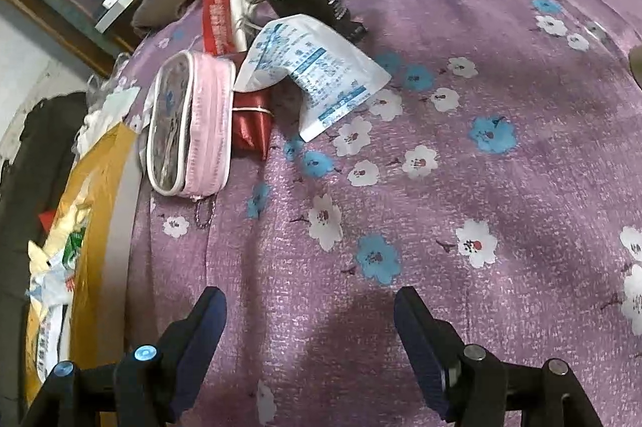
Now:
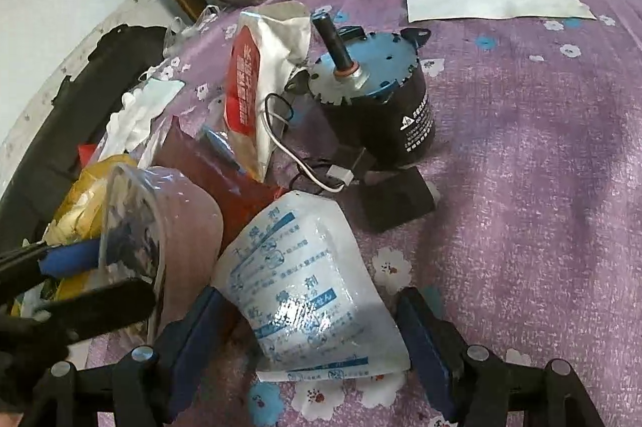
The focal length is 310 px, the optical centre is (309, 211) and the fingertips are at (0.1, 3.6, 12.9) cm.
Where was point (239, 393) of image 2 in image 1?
[294, 177]
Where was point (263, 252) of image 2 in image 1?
[274, 42]
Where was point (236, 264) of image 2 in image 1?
[260, 54]
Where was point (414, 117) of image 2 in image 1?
out of view
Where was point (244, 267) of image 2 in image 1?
[266, 53]
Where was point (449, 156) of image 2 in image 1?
[363, 14]
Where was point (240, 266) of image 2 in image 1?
[264, 54]
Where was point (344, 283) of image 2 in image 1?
[328, 44]
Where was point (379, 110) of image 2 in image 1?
out of view
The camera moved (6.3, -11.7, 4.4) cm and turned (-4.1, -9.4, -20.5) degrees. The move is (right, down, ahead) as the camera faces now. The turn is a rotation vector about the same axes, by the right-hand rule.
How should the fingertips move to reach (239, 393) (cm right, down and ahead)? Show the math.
In image 1: (294, 177)
Lens distortion: too large to triangulate
Depth by eye ≈ 12.9 cm
Right of the camera ≈ -3.4 cm
Down from the camera ≈ 8.9 cm
From the fingertips = (right, down, depth) - fingertips = (-3.4, 8.9, 12.9) - (0.1, 3.6, 12.9) = (-3.5, 5.3, 0.0) cm
Would the fingertips close on that exact spot? no
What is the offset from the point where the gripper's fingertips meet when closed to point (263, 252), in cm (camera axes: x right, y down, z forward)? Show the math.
In image 1: (274, 42)
Lens distortion: too large to triangulate
Depth by eye ≈ 11.1 cm
Right of the camera = (x - centre x) · depth / focal length = (263 - 309) · 11.1 / 310 = -1.6 cm
Down from the camera = (y - centre y) · depth / focal length = (252 - 211) · 11.1 / 310 = 1.5 cm
From the fingertips = (right, down, depth) - fingertips = (-1.6, 1.5, 11.1) - (0.1, 3.6, 12.9) = (-1.7, -2.1, -1.8) cm
Would the fingertips close on that exact spot? no
